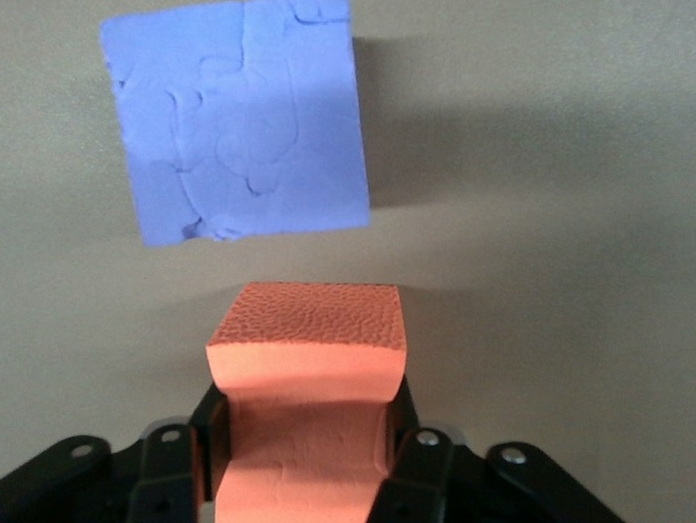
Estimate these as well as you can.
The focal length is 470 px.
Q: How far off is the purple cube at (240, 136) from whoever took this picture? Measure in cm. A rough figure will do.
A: 11 centimeters
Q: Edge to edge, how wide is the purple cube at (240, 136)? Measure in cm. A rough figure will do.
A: 6 centimeters
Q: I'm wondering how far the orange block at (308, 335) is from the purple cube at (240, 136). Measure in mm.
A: 64 millimeters
